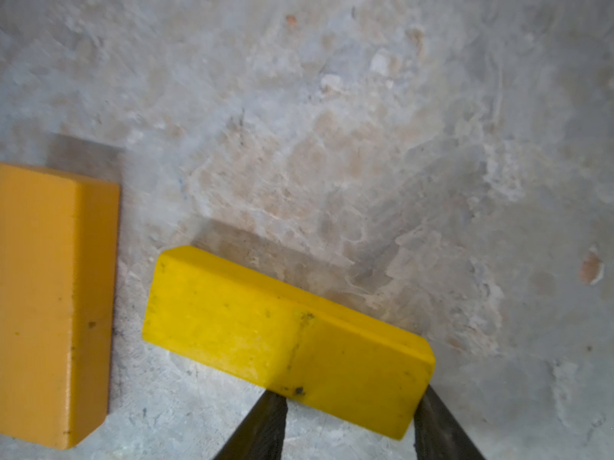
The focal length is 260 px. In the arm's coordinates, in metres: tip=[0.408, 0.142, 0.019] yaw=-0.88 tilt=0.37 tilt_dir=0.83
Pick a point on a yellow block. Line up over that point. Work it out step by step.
Yellow block: at (282, 331)
Where the gripper would land: (346, 384)
Gap right in the image ≈ -0.019 m
Gap up in the image ≈ 0.027 m
Image right, in the arm's axes = (cos(yaw), sin(yaw)) = (cos(-0.88), sin(-0.88)) = (0.637, -0.771)
Image up, in the arm's axes = (-sin(yaw), cos(yaw)) = (0.771, 0.637)
Move = gap right × image right + gap up × image up = -0.019 × (0.637, -0.771) + 0.027 × (0.771, 0.637) = (0.009, 0.032) m
New position = tip + move = (0.408, 0.142) + (0.009, 0.032) = (0.417, 0.174) m
Distance to move = √(0.009² + 0.032²) = 0.033 m
Lined up before the move (within 0.02 m)? 0.033 ≥ 0.02, so no
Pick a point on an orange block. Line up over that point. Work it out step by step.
Orange block: at (51, 303)
Where the gripper would land: (346, 384)
Gap right in the image ≈ -0.098 m
Gap up in the image ≈ 0.033 m
Image right, in the arm's axes = (cos(yaw), sin(yaw)) = (cos(-0.88), sin(-0.88)) = (0.637, -0.771)
Image up, in the arm's axes = (-sin(yaw), cos(yaw)) = (0.771, 0.637)
Move = gap right × image right + gap up × image up = -0.098 × (0.637, -0.771) + 0.033 × (0.771, 0.637) = (-0.037, 0.097) m
New position = tip + move = (0.408, 0.142) + (-0.037, 0.097) = (0.371, 0.239) m
Distance to move = √((-0.037)² + 0.097²) = 0.104 m
Lined up before the move (within 0.02 m)? 0.104 ≥ 0.02, so no
